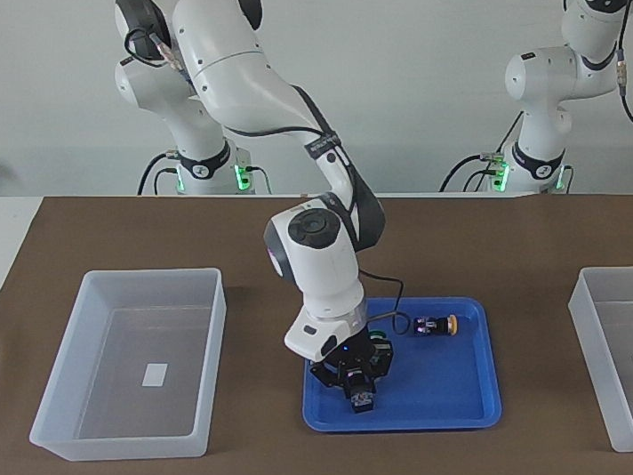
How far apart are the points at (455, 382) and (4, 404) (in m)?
0.774
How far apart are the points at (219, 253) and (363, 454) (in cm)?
52.7
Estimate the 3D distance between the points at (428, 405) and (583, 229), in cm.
54.9
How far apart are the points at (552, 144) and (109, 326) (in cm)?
102.0
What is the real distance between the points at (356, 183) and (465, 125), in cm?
124.5
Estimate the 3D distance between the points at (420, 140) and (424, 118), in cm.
9.1
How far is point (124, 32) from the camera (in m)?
0.788
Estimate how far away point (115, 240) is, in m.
1.151
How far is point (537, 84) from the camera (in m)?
1.120
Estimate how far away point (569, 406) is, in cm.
95.2
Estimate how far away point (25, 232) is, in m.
1.152
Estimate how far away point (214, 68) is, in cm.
71.9
